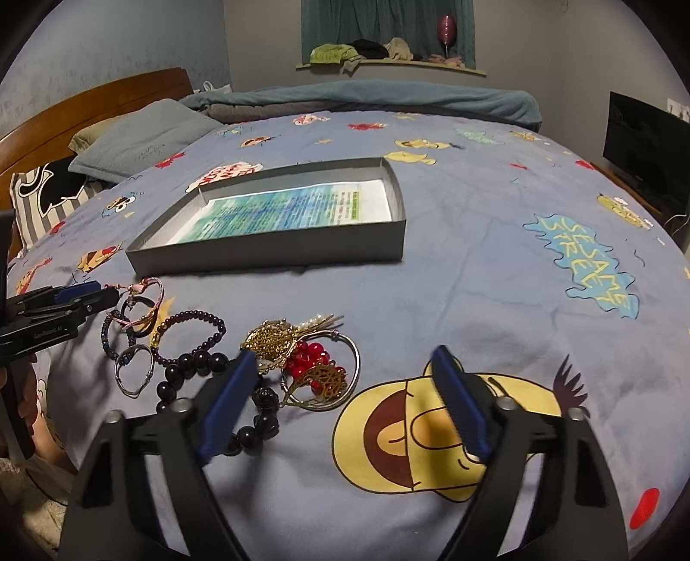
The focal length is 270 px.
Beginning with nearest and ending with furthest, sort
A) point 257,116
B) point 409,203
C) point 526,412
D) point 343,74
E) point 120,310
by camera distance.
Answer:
1. point 526,412
2. point 120,310
3. point 409,203
4. point 257,116
5. point 343,74

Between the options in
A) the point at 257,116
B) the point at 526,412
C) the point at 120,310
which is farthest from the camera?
the point at 257,116

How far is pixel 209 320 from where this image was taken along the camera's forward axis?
0.18 m

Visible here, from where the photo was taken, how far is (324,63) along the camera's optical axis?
5.529 ft

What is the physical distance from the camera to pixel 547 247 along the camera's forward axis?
0.693 ft

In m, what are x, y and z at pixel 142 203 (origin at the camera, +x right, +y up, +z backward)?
(-0.431, 0.169, -0.436)

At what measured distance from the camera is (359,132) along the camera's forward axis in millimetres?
649

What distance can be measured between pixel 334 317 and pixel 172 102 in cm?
147.3

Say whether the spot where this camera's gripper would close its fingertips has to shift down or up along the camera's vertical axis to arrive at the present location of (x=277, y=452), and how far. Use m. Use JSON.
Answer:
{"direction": "down", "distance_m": 0.058}

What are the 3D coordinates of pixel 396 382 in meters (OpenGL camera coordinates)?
(0.031, -0.056, -0.140)

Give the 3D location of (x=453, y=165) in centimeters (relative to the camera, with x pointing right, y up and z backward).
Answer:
(19.3, 20.1, -39.7)

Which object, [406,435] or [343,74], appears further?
[343,74]

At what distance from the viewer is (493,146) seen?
52.0 cm

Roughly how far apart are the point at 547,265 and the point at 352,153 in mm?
410

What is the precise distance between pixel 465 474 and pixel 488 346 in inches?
3.04

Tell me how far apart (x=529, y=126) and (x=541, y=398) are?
4.166ft

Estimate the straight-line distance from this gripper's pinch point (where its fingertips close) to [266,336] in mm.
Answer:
59

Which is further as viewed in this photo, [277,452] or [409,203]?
[409,203]

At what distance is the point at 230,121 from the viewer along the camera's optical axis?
1071 millimetres

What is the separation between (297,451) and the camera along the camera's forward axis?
0.12 meters

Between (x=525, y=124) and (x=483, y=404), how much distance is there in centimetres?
130.4

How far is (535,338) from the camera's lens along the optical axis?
0.13 metres

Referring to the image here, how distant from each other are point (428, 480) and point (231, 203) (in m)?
0.40

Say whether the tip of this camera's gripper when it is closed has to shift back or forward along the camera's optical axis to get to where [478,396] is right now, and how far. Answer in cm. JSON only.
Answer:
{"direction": "back", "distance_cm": 5.5}

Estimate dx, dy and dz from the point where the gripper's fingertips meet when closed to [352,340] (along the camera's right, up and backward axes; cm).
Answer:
(0.5, 0.1, -2.8)

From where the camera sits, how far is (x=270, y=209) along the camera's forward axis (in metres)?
0.32

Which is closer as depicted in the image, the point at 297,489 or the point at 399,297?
the point at 297,489
